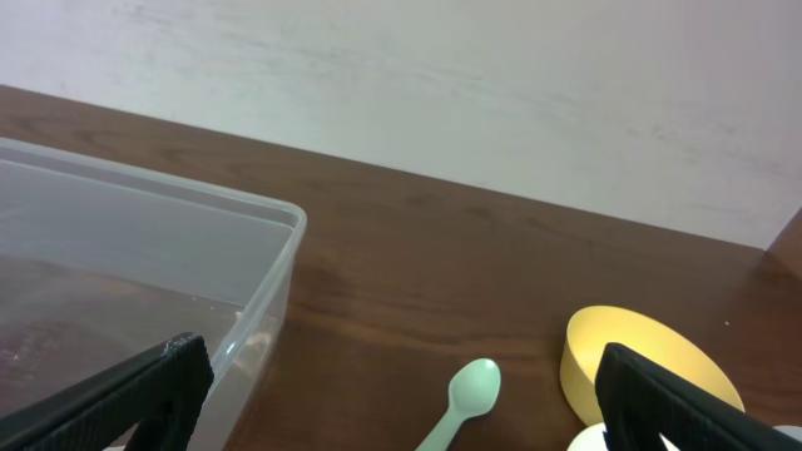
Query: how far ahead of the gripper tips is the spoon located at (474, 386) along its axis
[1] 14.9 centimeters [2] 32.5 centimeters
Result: [1] 14.9 centimeters
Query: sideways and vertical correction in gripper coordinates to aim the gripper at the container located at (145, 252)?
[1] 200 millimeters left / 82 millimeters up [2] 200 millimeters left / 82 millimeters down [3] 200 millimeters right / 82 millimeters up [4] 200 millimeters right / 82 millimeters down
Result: [2] 200 millimeters left / 82 millimeters down
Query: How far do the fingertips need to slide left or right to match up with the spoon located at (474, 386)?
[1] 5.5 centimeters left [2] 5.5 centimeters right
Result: [2] 5.5 centimeters right
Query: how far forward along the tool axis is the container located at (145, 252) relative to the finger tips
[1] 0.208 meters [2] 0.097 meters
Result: [1] 0.208 meters
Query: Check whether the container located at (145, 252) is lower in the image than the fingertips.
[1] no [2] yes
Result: [1] no
